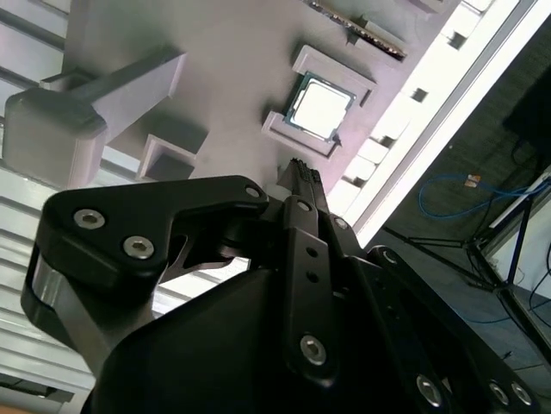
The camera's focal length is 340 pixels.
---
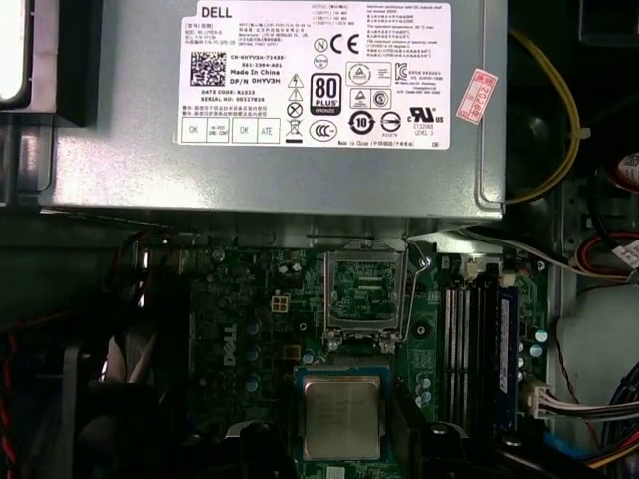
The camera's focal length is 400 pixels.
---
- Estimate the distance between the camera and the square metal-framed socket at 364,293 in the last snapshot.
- 25.3 cm
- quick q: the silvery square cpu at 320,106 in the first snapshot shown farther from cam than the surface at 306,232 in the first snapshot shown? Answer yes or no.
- yes
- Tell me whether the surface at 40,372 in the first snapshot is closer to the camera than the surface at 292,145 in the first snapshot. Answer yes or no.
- no
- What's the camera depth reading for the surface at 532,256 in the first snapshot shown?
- 120.7 cm
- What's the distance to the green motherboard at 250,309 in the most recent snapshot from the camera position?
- 25.4 cm
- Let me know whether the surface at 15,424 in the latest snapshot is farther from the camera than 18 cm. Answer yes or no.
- no
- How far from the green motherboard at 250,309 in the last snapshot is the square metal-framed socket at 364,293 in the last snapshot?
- 7.4 cm
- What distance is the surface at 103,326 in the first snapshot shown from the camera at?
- 6.7 cm
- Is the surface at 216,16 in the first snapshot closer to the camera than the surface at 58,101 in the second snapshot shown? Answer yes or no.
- no
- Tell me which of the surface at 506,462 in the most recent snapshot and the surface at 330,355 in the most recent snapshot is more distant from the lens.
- the surface at 330,355 in the most recent snapshot
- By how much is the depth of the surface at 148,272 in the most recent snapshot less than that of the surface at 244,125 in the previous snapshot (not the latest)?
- 3.4 cm
